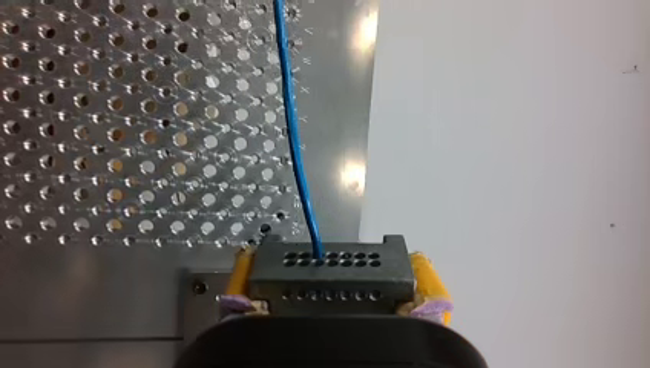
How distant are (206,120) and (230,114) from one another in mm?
17

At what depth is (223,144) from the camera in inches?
12.66

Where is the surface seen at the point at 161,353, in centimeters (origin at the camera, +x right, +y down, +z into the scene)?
(-11.8, 11.2, 33.1)

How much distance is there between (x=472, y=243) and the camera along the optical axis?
1.316ft

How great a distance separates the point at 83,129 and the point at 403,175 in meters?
0.23

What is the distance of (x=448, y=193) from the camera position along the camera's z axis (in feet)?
1.26

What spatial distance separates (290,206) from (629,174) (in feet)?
1.02

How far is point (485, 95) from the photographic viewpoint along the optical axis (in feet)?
1.20

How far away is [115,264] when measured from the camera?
0.32 metres

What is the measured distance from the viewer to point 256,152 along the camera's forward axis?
0.33 metres

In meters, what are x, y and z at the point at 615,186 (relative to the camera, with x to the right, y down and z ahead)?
(0.261, -0.010, 0.419)

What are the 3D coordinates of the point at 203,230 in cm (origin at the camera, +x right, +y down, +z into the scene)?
(-8.7, 2.4, 32.6)

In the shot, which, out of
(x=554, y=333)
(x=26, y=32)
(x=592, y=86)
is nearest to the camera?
(x=26, y=32)

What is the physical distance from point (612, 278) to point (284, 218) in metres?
0.33

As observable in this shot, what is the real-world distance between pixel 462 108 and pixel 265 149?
15.8cm

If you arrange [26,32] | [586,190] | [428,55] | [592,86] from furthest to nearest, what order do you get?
1. [586,190]
2. [592,86]
3. [428,55]
4. [26,32]

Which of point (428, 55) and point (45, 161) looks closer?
point (45, 161)

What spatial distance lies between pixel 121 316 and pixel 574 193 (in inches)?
15.07

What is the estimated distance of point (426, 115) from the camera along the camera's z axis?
14.09 inches

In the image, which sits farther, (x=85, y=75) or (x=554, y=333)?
(x=554, y=333)

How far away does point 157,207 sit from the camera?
1.041 ft

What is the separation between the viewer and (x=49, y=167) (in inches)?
11.81
